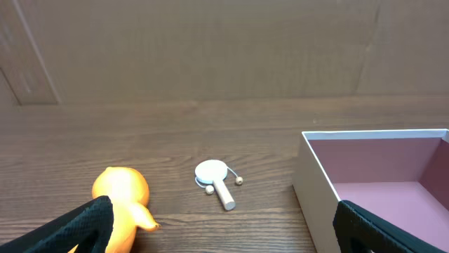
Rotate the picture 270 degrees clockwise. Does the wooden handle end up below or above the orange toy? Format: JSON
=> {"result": "above"}
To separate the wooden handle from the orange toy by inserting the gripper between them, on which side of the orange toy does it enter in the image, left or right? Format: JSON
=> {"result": "right"}
